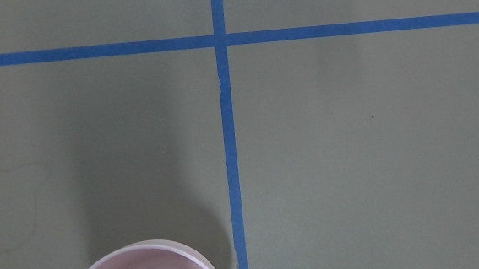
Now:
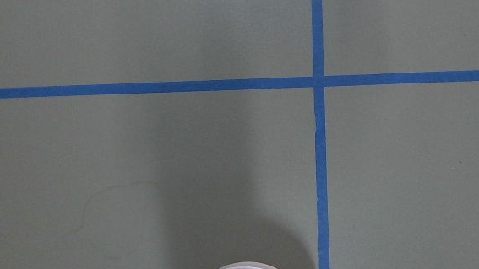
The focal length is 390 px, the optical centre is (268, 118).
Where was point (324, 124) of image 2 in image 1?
[230, 86]
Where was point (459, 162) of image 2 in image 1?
[373, 117]
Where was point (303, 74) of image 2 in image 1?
[204, 33]
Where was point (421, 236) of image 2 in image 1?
[338, 197]
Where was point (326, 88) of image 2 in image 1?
[228, 48]
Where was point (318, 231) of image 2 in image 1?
[231, 202]
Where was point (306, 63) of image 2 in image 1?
[205, 20]
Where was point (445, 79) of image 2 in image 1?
[354, 31]
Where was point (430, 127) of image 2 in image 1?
[341, 83]
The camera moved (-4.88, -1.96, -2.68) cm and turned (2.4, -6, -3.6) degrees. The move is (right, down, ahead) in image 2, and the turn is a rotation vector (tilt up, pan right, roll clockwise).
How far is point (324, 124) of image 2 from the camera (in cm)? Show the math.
Match in image 1: (230, 86)
Lens distortion: small
With the camera's turn undone = (230, 86) rotated by (-2.4, 6, 3.6) degrees = (273, 101)
Disparity in x = 273 - 324 = -51 px
Pixels from centre = 273 - 268 = 5 px
Depth = (focal length * move right - pixels from centre * move ahead) / disparity = (390 * (-4.88) - 5 * (-2.68)) / (-51) = (-1903.2 - (-13.4)) / (-51) = -1889.8 / (-51) = 37.1 cm
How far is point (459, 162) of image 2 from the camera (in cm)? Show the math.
Match in image 1: (373, 117)
Lens distortion: small
With the camera's turn undone = (373, 117) rotated by (-2.4, 6, 3.6) degrees = (418, 142)
Disparity in x = 418 - 459 = -41 px
Pixels from centre = 418 - 268 = 150 px
Depth = (focal length * move right - pixels from centre * move ahead) / disparity = (390 * (-4.88) - 150 * (-2.68)) / (-41) = (-1903.2 - (-402)) / (-41) = -1501.2 / (-41) = 36.6 cm
